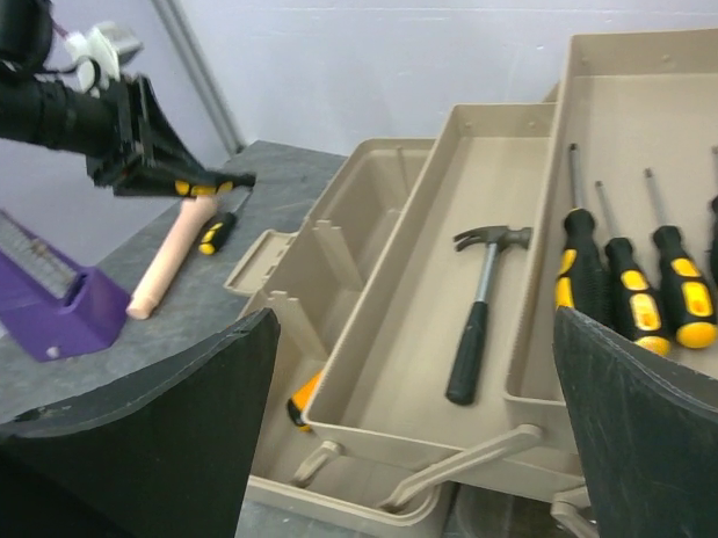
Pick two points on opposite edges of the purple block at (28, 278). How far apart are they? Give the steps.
Physical size ≈ 10.5 cm
Edges: (1, 323), (50, 243)
Apparent size = √((50 - 1)² + (323 - 243)²) = 94 px
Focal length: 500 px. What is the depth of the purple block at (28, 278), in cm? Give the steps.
Depth = focal length · physical size / apparent size = 500 · 10.5 / 94 = 55.9 cm
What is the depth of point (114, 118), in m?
0.451
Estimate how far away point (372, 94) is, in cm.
71.1
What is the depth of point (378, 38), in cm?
64.4
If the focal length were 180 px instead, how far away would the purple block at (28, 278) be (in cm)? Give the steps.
Depth = focal length · physical size / apparent size = 180 · 10.5 / 94 = 20.1 cm
